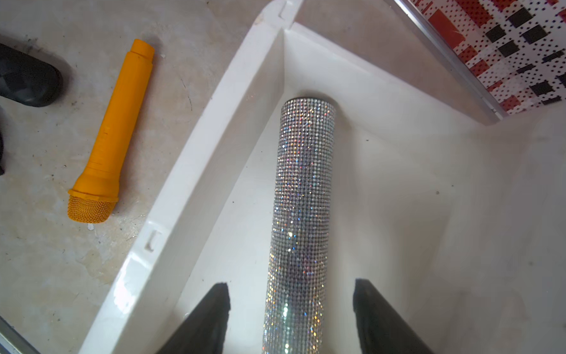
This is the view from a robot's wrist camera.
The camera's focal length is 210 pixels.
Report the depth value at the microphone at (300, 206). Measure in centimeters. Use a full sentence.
The microphone at (300, 206) has a depth from the camera of 14.4 cm.
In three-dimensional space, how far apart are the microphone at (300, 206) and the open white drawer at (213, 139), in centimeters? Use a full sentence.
A straight line from the microphone at (300, 206) to the open white drawer at (213, 139) would be 6.8 cm long.
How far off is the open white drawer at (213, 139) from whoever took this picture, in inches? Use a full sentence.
The distance between the lens and the open white drawer at (213, 139) is 4.4 in.
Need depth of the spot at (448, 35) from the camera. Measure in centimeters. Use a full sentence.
The spot at (448, 35) sits 37.0 cm from the camera.
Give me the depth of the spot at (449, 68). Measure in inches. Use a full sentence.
Measured from the camera, the spot at (449, 68) is 15.2 in away.
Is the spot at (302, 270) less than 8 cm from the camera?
No.
